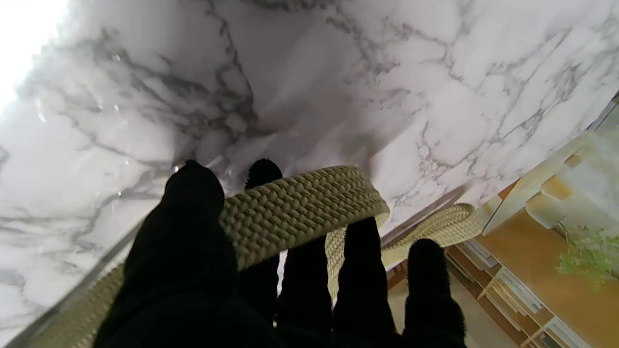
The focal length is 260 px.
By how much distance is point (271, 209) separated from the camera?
102 mm

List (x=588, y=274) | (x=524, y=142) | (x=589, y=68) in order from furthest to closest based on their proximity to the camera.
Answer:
(x=588, y=274)
(x=524, y=142)
(x=589, y=68)

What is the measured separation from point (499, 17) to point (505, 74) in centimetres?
6.0

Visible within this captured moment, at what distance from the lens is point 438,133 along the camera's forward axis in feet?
0.661

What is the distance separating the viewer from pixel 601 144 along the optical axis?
0.626 m

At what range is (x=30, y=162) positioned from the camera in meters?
0.085

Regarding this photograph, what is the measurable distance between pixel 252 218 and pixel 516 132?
31.4cm

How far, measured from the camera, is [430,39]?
0.417 ft

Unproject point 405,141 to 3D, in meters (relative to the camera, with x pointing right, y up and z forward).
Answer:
(0.072, 0.031, 0.186)

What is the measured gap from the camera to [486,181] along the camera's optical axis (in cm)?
36.3

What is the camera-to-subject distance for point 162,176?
0.369ft

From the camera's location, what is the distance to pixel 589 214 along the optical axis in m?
0.630

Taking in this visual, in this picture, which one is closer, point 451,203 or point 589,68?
point 589,68

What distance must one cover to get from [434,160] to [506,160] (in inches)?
7.16

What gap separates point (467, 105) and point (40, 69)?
226mm

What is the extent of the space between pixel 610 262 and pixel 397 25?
2.715 ft

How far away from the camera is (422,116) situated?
17.3 centimetres

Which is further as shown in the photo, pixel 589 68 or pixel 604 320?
pixel 604 320

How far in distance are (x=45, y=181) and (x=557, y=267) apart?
0.865 m

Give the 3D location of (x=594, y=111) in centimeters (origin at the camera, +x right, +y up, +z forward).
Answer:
(42.7, 10.8, 38.0)

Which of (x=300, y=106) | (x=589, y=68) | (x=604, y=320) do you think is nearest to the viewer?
(x=300, y=106)

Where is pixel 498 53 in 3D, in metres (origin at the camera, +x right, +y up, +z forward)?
(0.121, 0.082, 0.162)

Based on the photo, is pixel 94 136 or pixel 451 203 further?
pixel 451 203
